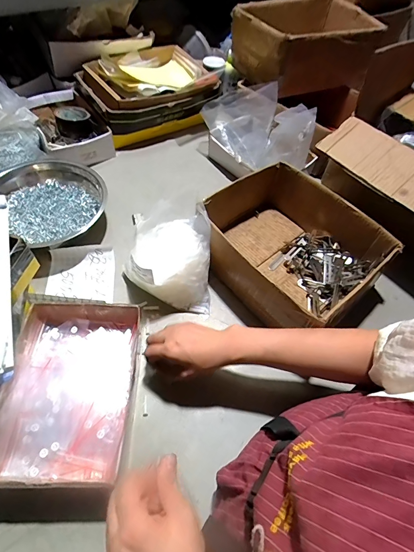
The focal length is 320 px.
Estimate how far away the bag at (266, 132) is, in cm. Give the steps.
Opposite edges: (200, 114), (316, 114)
Physical size ≈ 29.2 cm
Apparent size = 316 − 200 = 116 px
Depth = focal length × physical size ÷ apparent size = 320 × 29.2 ÷ 116 = 80.6 cm
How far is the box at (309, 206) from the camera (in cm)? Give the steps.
Opposite edges: (207, 197), (349, 311)
Physical size ≈ 36.7 cm
Apparent size = √((349 − 207)² + (311 − 197)²) = 182 px
Depth = focal length × physical size ÷ apparent size = 320 × 36.7 ÷ 182 = 64.5 cm
